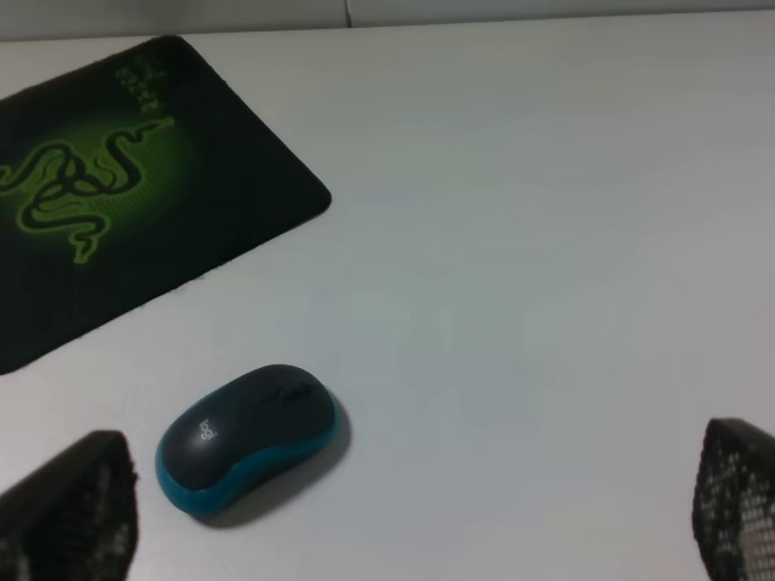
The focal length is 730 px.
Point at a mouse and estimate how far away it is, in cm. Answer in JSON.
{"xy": [245, 439], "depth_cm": 36.9}
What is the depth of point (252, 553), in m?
0.37
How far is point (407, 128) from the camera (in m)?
0.56
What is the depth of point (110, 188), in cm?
54.0
